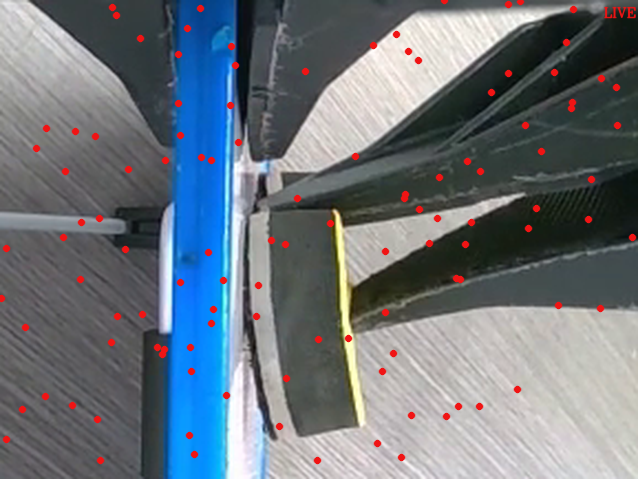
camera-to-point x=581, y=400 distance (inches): 18.1
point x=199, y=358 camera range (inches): 3.5
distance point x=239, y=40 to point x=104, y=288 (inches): 7.0
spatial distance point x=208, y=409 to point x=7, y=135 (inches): 7.3
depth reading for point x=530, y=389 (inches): 16.9
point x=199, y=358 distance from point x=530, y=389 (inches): 14.4
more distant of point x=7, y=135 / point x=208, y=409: point x=7, y=135
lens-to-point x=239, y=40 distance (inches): 4.2
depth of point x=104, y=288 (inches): 10.6
